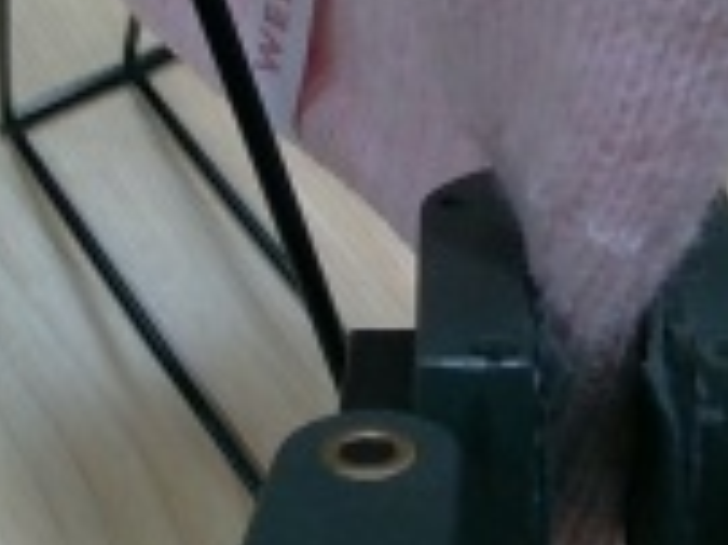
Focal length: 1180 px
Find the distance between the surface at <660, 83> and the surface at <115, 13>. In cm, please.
It's about 25 cm.
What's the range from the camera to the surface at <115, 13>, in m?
Approximately 0.31 m.
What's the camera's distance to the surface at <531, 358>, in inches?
Approximately 3 in.
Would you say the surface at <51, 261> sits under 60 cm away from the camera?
yes
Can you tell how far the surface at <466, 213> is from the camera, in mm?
The camera is 107 mm from the surface at <466, 213>.
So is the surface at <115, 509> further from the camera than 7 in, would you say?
yes
